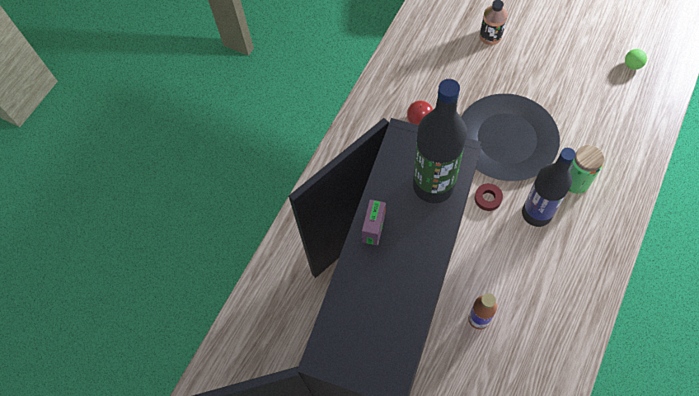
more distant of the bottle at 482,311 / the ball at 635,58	the ball
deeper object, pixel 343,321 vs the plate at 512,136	the plate at 512,136
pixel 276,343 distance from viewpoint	1.51 m
